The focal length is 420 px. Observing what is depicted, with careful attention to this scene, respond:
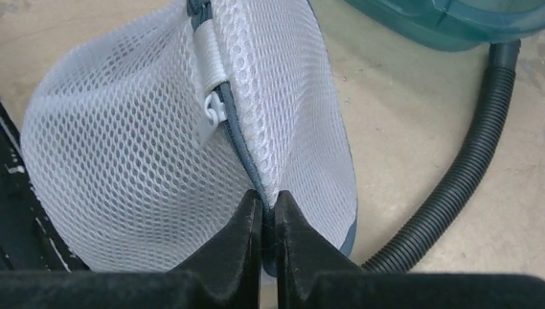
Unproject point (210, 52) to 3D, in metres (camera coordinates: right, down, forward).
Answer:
(-0.020, -0.033, 0.135)

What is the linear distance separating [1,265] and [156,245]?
17.3 cm

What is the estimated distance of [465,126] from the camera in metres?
0.35

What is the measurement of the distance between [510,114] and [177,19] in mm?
317

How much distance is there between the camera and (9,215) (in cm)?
30.2

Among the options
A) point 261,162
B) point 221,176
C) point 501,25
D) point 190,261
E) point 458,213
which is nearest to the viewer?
point 190,261

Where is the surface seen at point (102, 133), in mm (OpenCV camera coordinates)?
(-73, -9, 177)

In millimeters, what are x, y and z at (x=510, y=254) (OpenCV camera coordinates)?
(187, 78, 323)

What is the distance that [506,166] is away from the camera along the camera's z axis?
13.55 inches

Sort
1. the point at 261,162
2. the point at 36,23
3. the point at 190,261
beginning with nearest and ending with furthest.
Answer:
the point at 190,261
the point at 261,162
the point at 36,23

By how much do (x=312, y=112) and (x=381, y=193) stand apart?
17.1cm

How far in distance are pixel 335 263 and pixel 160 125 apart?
10.4 cm

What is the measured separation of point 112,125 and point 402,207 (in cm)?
23.5

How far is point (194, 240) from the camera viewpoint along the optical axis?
189 millimetres

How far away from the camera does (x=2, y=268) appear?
29.0 centimetres

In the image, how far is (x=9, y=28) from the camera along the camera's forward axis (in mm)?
350

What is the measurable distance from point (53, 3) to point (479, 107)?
374 mm

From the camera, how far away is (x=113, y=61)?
18.1 cm

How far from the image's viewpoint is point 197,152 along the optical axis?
6.19 inches

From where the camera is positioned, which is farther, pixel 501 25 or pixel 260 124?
pixel 501 25

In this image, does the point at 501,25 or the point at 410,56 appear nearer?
the point at 501,25

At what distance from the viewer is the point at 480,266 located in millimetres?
318

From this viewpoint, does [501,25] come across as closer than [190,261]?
No
